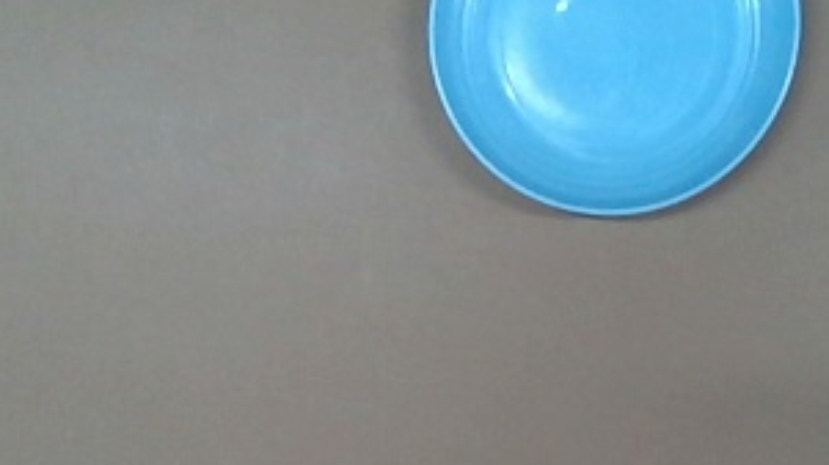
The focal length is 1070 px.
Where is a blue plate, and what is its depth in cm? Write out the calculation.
Position in the image: (612, 31)
Edges: (431, 24), (800, 24)
Size in the image = 800 - 431 = 369 px
Physical size ≈ 19.9 cm
Distance from the camera = focal length · physical size / size in the image = 1070 · 19.9 / 369 = 57.7 cm
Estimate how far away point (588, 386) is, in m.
0.630
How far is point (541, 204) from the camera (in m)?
0.616
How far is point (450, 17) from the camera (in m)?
0.590
